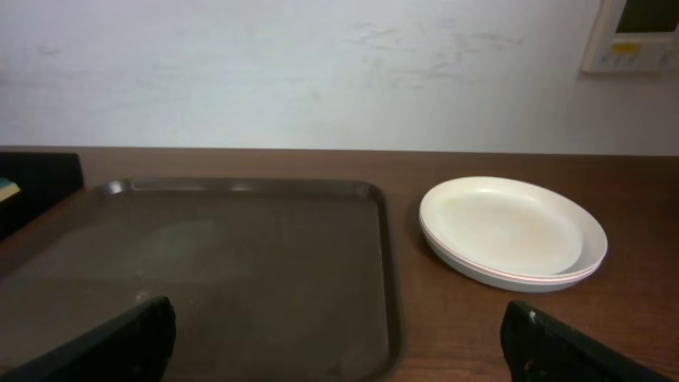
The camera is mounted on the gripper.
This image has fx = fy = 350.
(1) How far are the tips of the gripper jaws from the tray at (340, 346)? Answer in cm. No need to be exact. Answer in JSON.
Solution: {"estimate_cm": 20}
